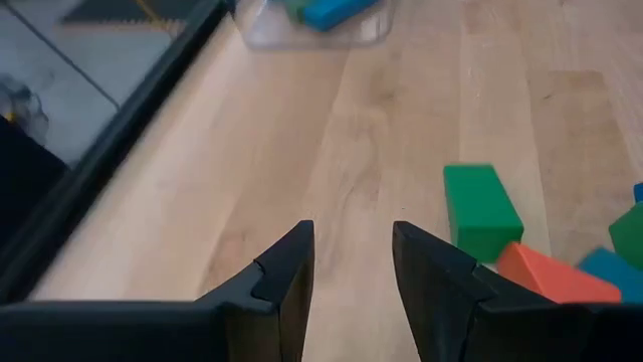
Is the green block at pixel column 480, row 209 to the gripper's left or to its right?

right

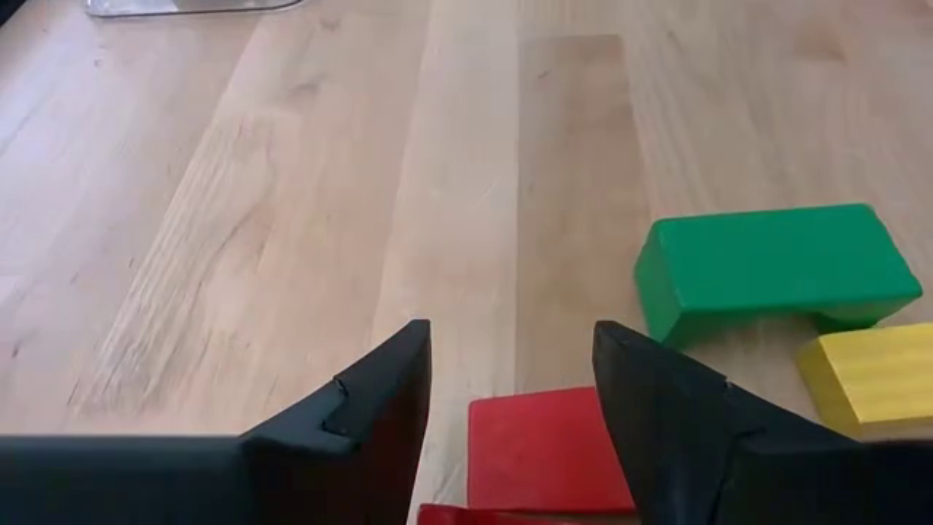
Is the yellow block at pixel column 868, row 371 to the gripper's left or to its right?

right

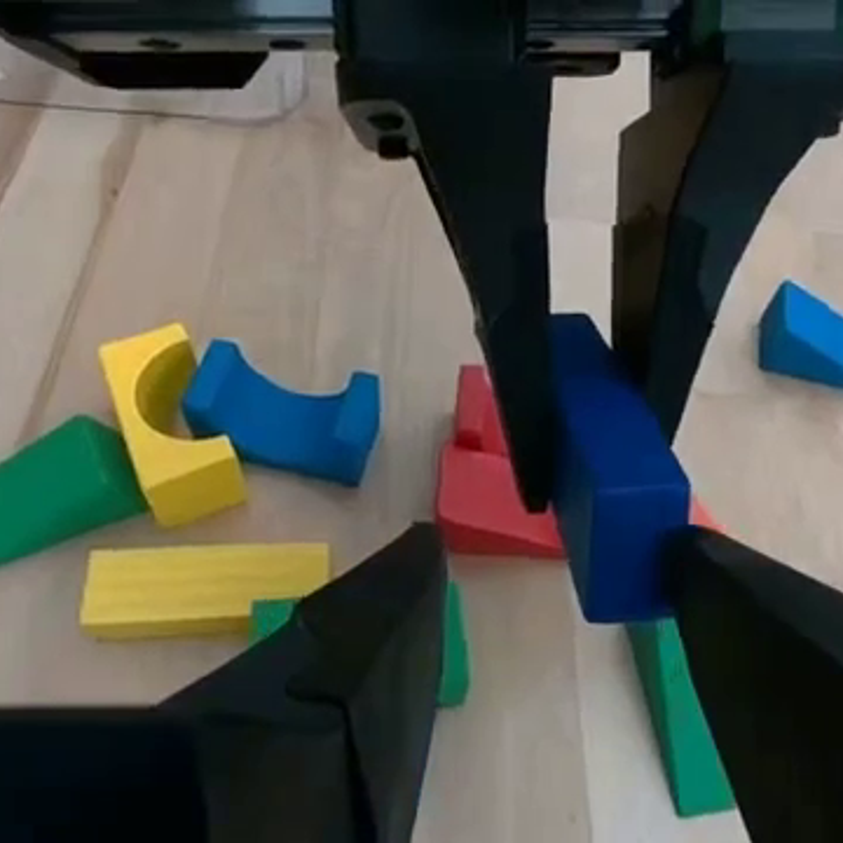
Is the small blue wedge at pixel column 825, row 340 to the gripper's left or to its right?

right

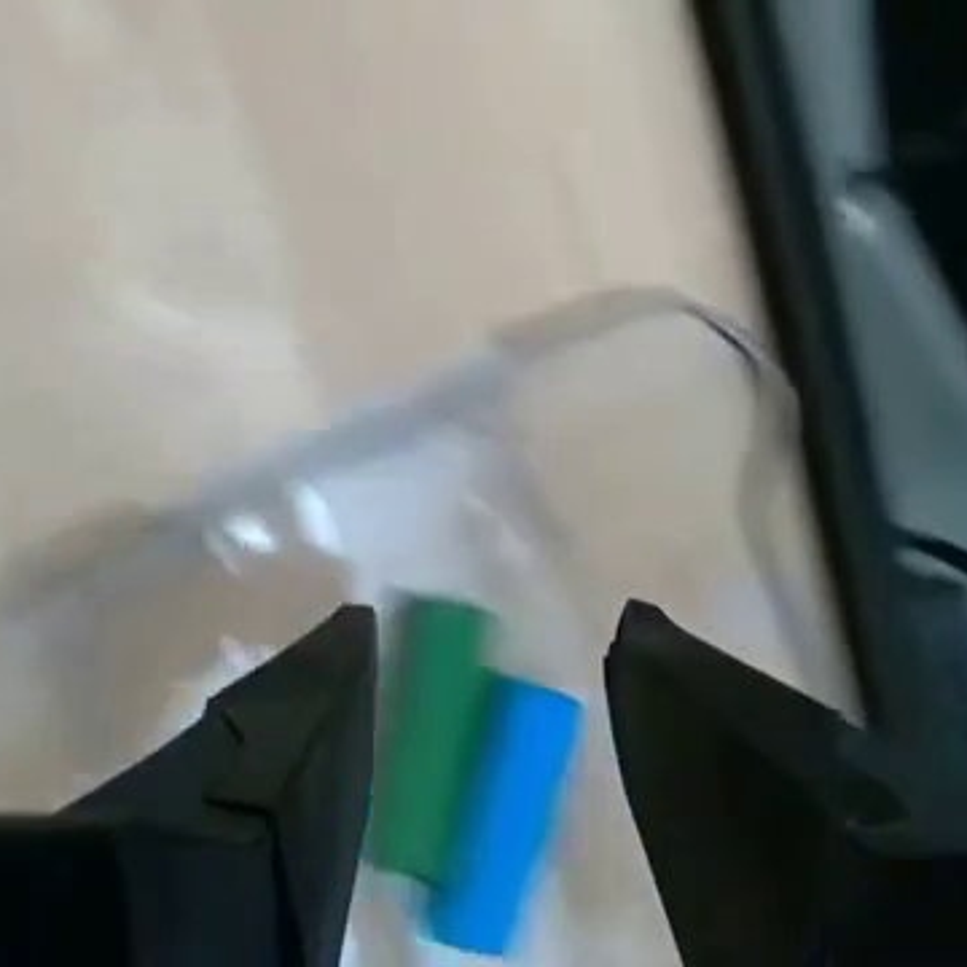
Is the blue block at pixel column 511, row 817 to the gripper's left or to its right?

right

